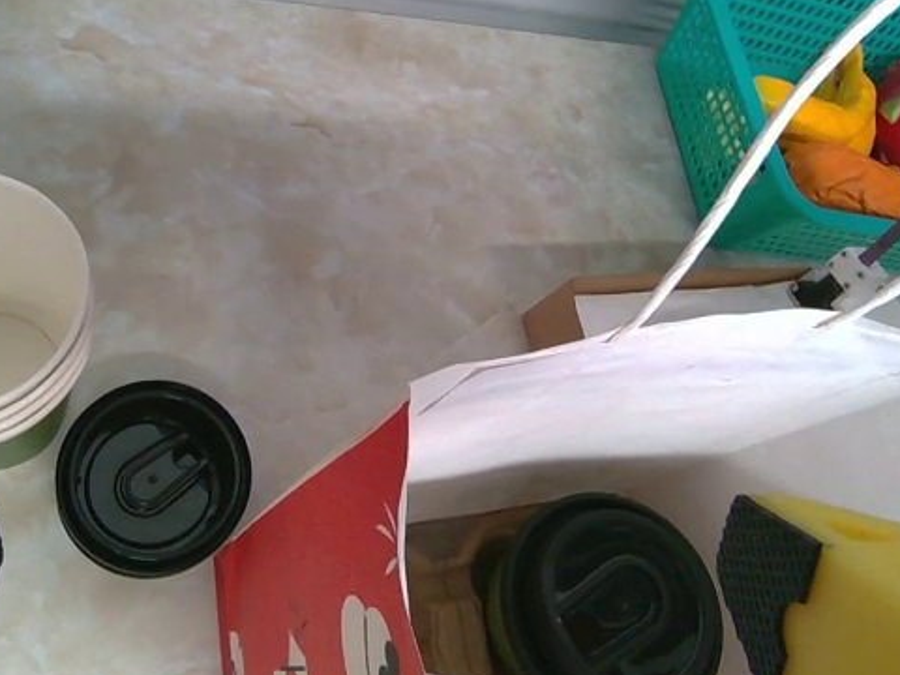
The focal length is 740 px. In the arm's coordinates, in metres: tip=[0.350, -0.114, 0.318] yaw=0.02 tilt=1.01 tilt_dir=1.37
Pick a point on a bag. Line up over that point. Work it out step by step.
Bag: pixel (666, 402)
Where the gripper would land: (144, 636)
Gap right in the picture ≈ 0.149 m
Gap up in the picture ≈ 0.067 m
Picture right, in the arm's axes = (cos(yaw), sin(yaw)) = (cos(0.02), sin(0.02)) = (1.000, 0.020)
Picture up, in the arm's axes = (-sin(yaw), cos(yaw)) = (-0.020, 1.000)
Move = gap right * picture right + gap up * picture up = 0.149 * (1.000, 0.020) + 0.067 * (-0.020, 1.000) = (0.148, 0.070) m
Goal = tip + move = (0.350, -0.114) + (0.148, 0.070) = (0.498, -0.044) m
Distance to move = sqrt(0.148^2 + 0.070^2) = 0.164 m
Lined up to begin with (within 0.02 m)? 0.164 >= 0.02, so no
